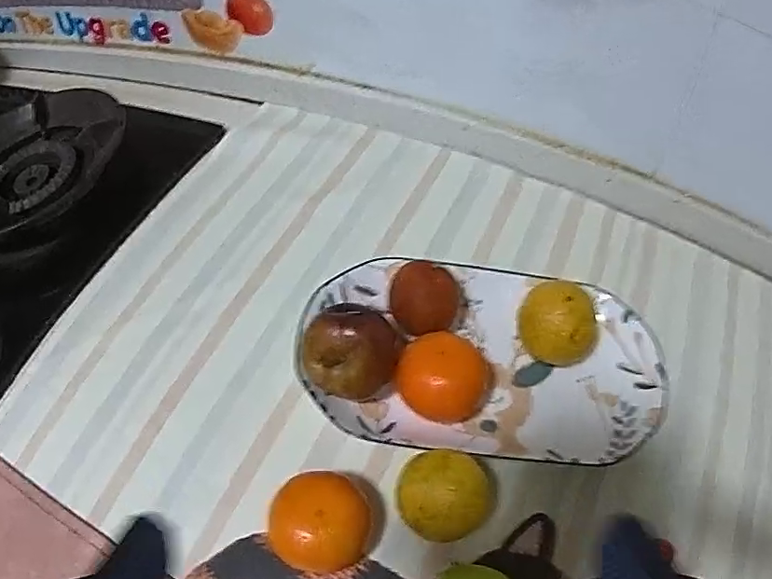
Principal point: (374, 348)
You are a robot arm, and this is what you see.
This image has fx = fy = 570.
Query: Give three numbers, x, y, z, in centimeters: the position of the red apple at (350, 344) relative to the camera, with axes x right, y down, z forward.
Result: (-2.1, -0.9, 36.2)
